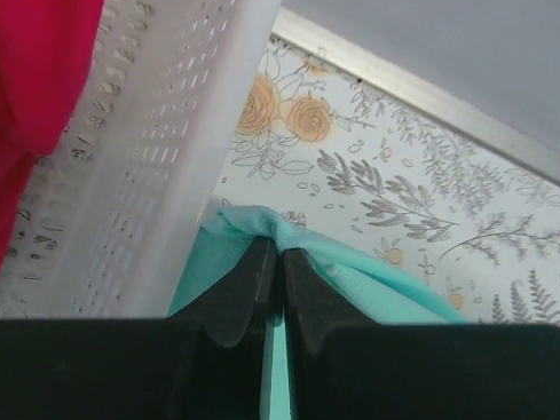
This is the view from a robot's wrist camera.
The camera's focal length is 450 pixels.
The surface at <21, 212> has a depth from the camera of 22.4 cm.
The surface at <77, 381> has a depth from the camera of 3.2 cm.
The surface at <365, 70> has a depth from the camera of 28.6 cm.
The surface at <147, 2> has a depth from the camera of 22.7 cm.
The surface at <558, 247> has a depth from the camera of 33.7 cm.
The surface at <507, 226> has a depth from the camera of 32.2 cm.
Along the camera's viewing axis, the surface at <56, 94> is 18.7 cm out.
